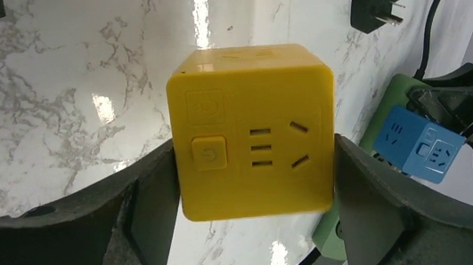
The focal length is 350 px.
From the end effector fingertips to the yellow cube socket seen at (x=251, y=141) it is 3.0 cm.
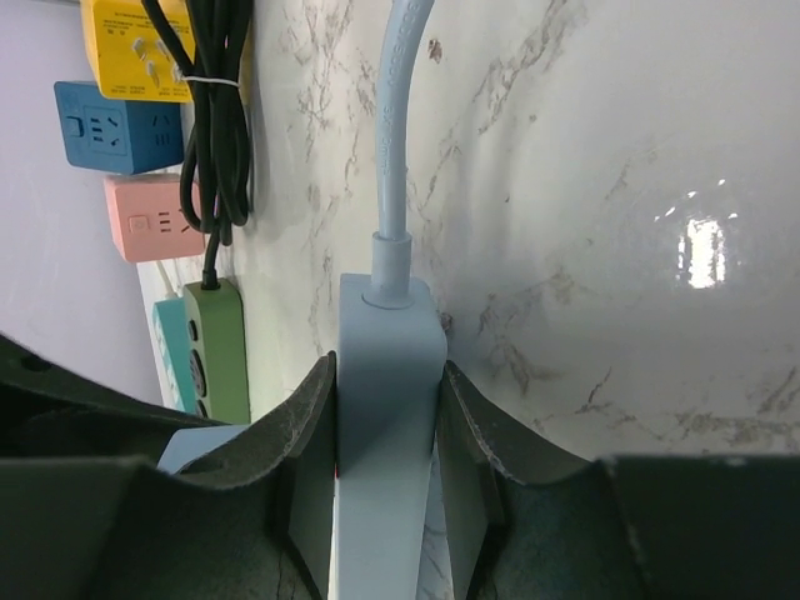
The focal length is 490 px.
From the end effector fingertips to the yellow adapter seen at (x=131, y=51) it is 28.7 cm.
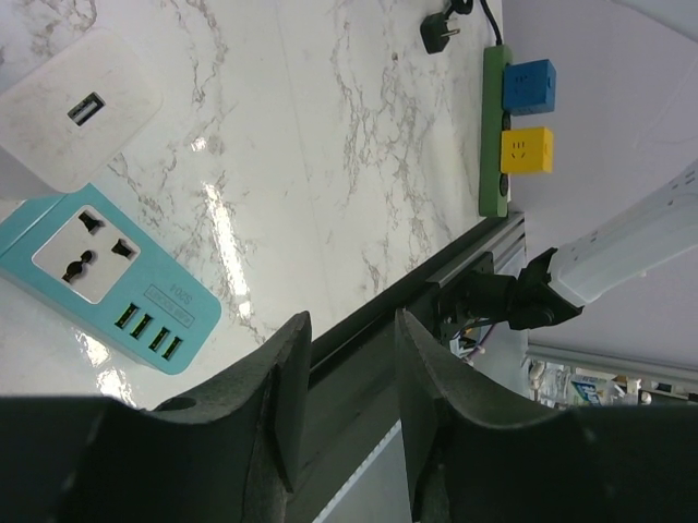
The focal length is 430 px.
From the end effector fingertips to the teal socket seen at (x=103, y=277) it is 12.5 cm.
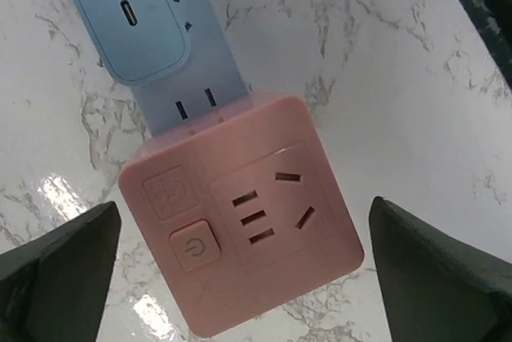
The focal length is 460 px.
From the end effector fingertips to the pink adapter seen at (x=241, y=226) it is 1.4 cm.
